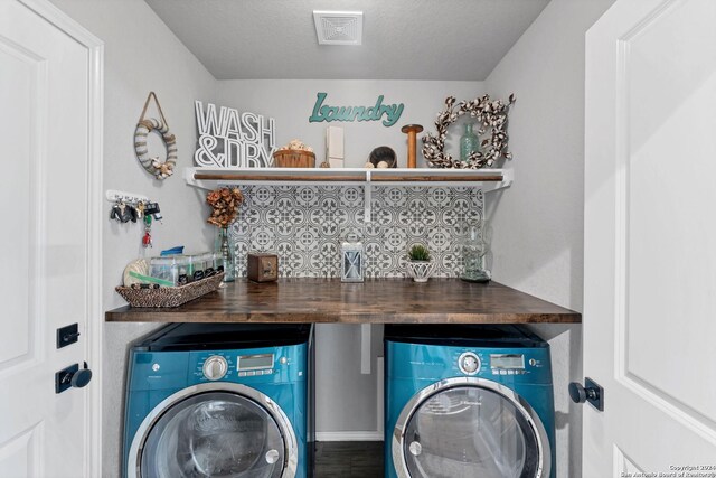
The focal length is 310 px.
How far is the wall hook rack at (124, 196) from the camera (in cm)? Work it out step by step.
Edges: (104, 195), (150, 200)
Actual size ≈ 17.8 cm
Size in pixels = √((150 - 104)² + (200 - 195)²) = 46 px
Distance = focal length · actual size / size in pixels = 310 · 17.8 / 46 = 120.0 cm
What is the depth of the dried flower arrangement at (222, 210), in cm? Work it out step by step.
Edges: (224, 186), (224, 228)
Actual size ≈ 24.5 cm
Size in pixels = 228 - 186 = 42 px
Distance = focal length · actual size / size in pixels = 310 · 24.5 / 42 = 180.8 cm
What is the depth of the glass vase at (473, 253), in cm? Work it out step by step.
Edges: (475, 223), (475, 282)
Actual size ≈ 37.6 cm
Size in pixels = 282 - 223 = 59 px
Distance = focal length · actual size / size in pixels = 310 · 37.6 / 59 = 197.6 cm
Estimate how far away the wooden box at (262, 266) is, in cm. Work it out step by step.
Edges: (247, 267), (278, 267)
Actual size ≈ 19.0 cm
Size in pixels = 278 - 247 = 31 px
Distance = focal length · actual size / size in pixels = 310 · 19.0 / 31 = 190.0 cm
